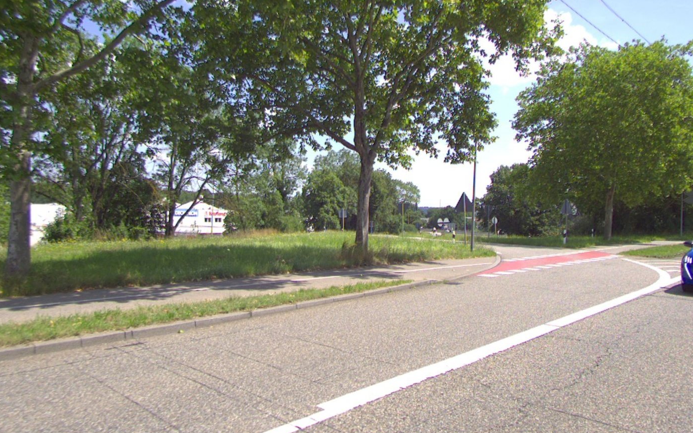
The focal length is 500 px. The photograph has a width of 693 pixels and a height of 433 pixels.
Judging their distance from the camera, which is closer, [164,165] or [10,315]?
[10,315]

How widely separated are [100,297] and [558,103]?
43.7 meters

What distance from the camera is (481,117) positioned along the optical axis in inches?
758

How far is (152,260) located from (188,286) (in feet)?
17.9

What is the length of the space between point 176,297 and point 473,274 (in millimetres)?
8878

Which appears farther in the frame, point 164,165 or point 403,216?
point 164,165

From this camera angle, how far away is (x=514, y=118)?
1589 inches

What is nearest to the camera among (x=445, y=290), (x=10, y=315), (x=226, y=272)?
(x=10, y=315)

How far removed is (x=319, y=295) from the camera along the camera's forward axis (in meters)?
9.05

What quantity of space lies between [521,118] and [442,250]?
20.6m

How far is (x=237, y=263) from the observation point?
43.0ft

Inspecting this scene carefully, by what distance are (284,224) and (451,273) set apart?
165 feet

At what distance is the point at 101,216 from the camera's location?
131ft

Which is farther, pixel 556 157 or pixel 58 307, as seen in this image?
pixel 556 157

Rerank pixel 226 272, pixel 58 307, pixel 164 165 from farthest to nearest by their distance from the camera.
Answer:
pixel 164 165 > pixel 226 272 > pixel 58 307

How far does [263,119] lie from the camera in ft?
61.1

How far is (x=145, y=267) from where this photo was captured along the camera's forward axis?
12728mm

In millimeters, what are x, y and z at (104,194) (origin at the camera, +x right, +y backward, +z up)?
(-21782, -43388, 1889)

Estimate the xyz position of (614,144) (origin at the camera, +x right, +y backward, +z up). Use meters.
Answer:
(17.57, -33.68, 4.55)

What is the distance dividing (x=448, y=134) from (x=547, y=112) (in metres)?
21.3

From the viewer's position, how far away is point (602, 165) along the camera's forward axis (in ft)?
133

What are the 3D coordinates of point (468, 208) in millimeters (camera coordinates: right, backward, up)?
(6324, -26319, 404)

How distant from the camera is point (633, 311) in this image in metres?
8.56
